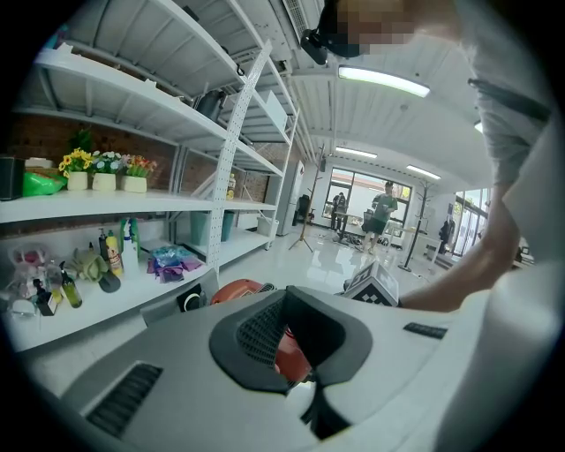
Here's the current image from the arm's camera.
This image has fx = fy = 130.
(1) Let me know the depth of the spot at (238,288). (Unit: m)
Solution: ~0.35 metres.
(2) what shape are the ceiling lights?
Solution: Long, narrow rectangles
(3) Please tell me the depth of the spot at (397,235) as seen from the camera. (Unit: m)
Solution: ~4.72 metres.
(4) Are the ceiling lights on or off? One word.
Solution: On
(5) Depth reading at the spot at (402,172) (m)?
Solution: ~4.14 metres.
(6) camera to the spot at (370,197) distance pls
(Unit: m)
Solution: ~4.73 metres.
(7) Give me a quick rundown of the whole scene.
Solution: A fisheye view from a gripper in a bright room with a glossy floor and long ceiling lights. White metal shelves on the left hold potted flowers, bottles and assorted items. Someone leans in close on the right, and a few other people are standing further back near the windows.
